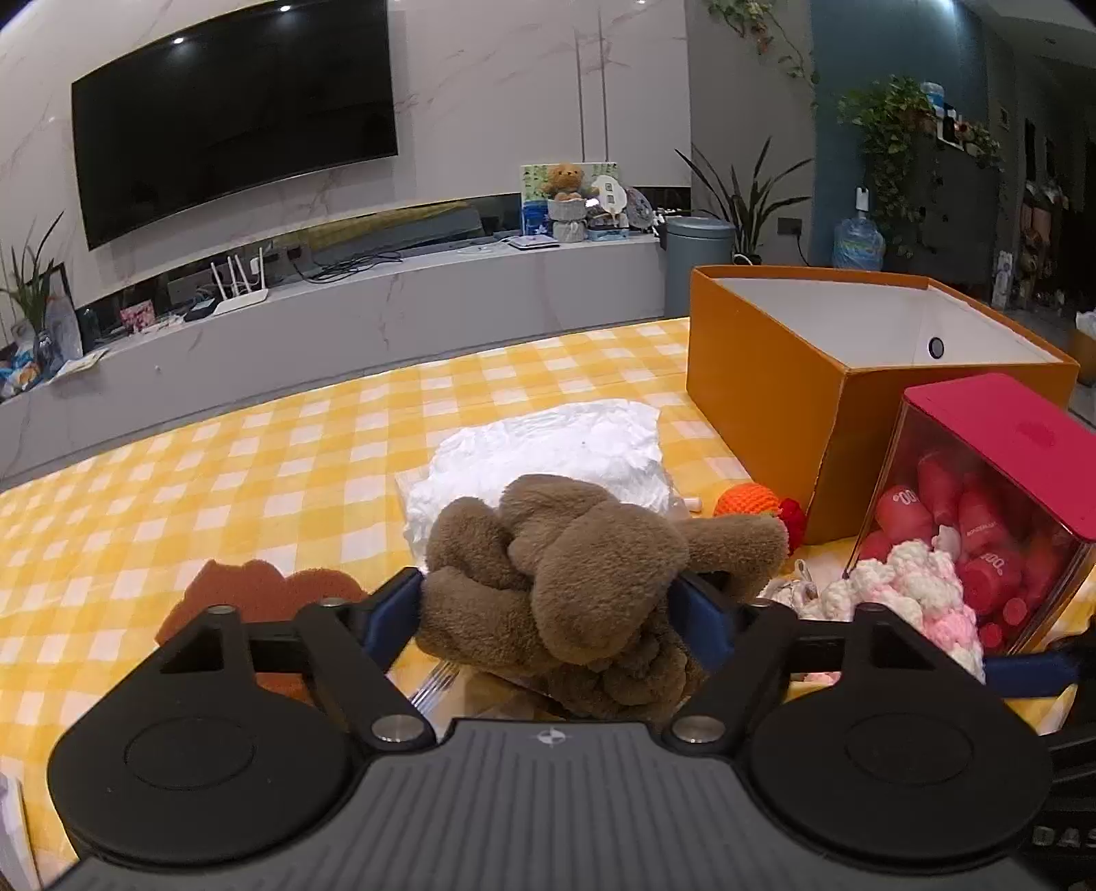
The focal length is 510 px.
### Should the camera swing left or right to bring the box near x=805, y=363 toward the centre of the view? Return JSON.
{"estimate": "right"}

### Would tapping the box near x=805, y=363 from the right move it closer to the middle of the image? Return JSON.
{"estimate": "yes"}

